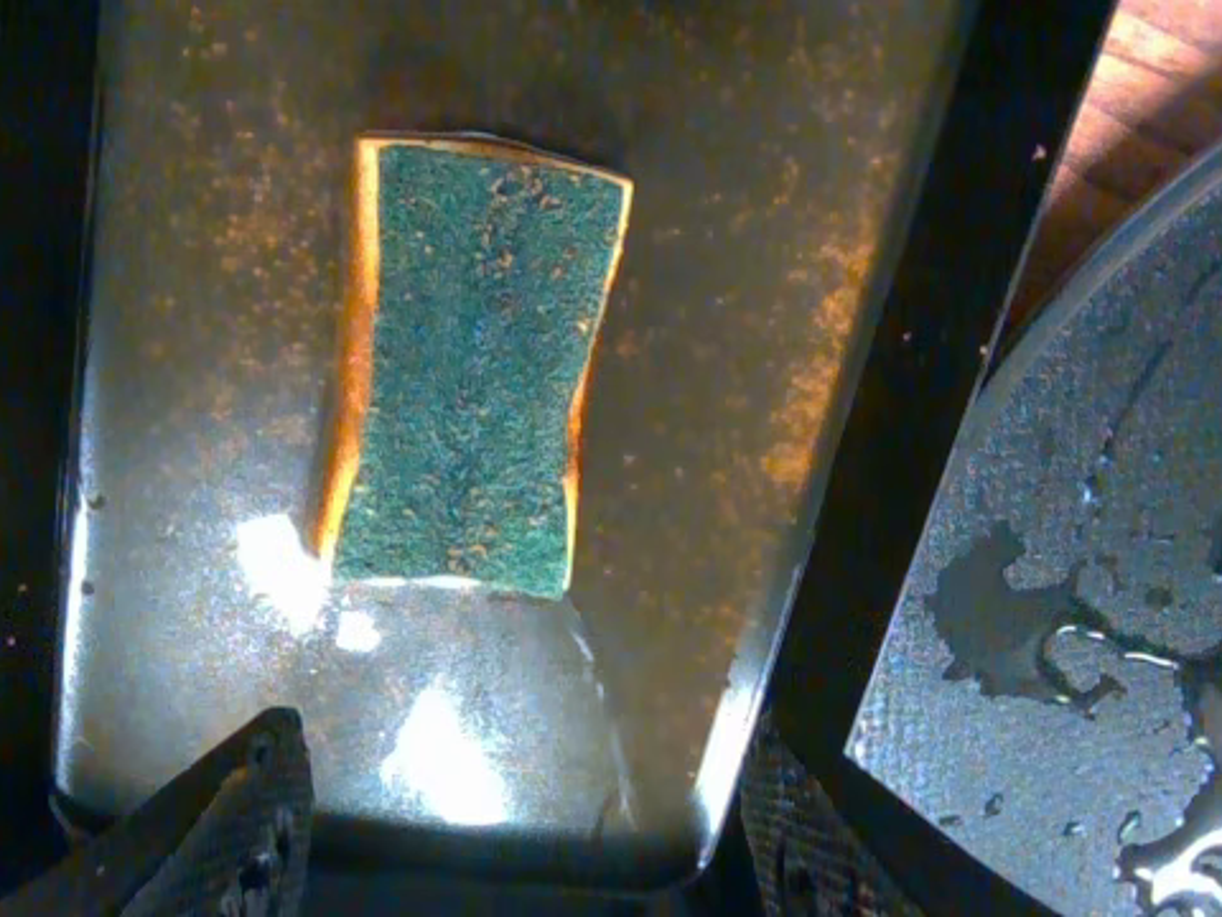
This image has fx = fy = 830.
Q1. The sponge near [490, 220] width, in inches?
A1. I'd say 1.9 inches.

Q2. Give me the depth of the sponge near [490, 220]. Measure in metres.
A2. Its depth is about 0.154 metres.

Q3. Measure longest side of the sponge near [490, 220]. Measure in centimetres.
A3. Looks like 8.8 centimetres.

